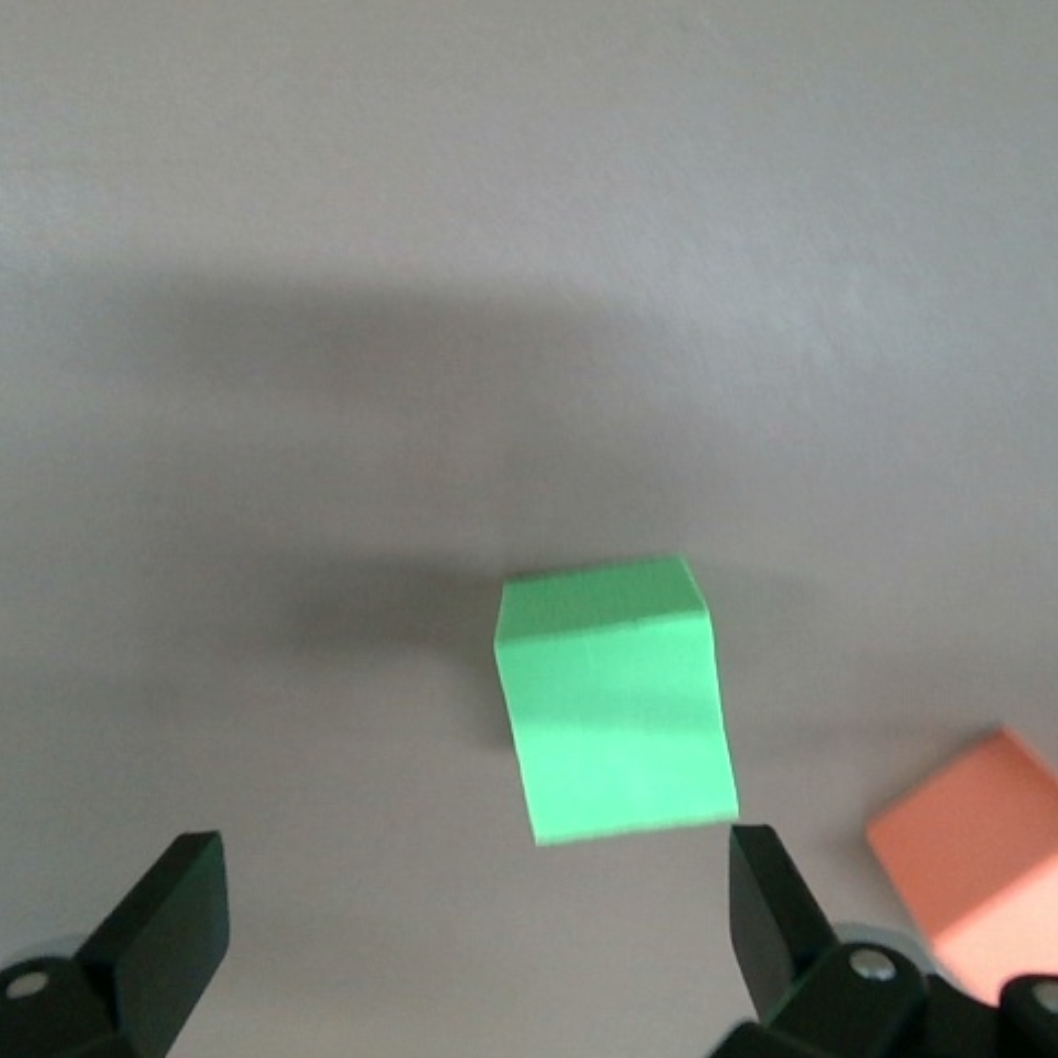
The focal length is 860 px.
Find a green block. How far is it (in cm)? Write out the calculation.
Location: (613, 697)
Edge pixels: (592, 566), (632, 832)
Size in the image = √((632 - 592)² + (832 - 566)²) = 269 px
Actual size ≈ 8.2 cm
Depth = focal length × actual size / size in the image = 860 × 8.2 / 269 = 26.2 cm
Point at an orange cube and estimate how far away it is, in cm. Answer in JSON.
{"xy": [1037, 871], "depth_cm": 24.2}
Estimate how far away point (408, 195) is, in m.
0.255
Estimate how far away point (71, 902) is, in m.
0.320
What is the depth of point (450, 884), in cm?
31.4
